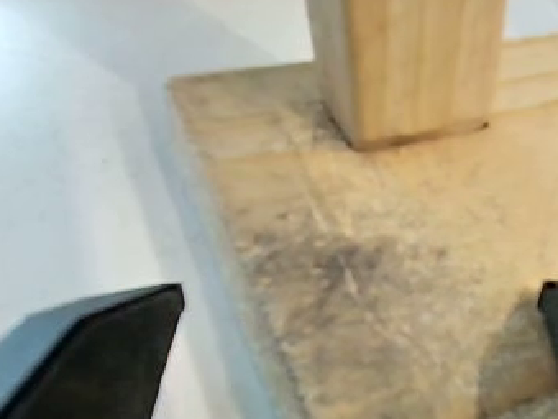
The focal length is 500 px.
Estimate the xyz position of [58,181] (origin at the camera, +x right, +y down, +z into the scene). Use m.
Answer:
(-0.059, -0.007, 0.146)

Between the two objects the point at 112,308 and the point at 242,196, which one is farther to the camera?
the point at 242,196

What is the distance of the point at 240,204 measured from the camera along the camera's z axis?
11.1 cm

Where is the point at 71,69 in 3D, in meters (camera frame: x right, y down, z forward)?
(-0.065, -0.043, 0.178)

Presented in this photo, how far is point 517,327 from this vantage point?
92 millimetres

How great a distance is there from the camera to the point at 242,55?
7.51 inches

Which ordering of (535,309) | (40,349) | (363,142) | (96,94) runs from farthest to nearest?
(96,94) > (363,142) > (535,309) > (40,349)

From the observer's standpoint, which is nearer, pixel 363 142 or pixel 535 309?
pixel 535 309

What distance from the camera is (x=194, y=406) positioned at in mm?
106

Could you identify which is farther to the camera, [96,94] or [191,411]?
[96,94]

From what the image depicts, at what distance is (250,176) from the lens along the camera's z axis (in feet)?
0.38

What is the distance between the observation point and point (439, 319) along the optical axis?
0.307 feet

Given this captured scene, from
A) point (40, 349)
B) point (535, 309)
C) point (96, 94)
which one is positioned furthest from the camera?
point (96, 94)

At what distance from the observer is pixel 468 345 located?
0.295 ft

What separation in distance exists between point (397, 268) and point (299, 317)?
0.078 feet

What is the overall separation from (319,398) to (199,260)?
0.198 feet

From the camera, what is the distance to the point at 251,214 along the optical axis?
10.9 cm

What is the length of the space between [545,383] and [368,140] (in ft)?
0.22

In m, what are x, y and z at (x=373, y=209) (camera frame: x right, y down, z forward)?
(0.021, 0.000, 0.111)

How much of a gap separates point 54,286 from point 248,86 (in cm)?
7.0

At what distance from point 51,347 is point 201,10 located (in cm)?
16.7

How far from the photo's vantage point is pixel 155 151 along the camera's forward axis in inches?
6.16
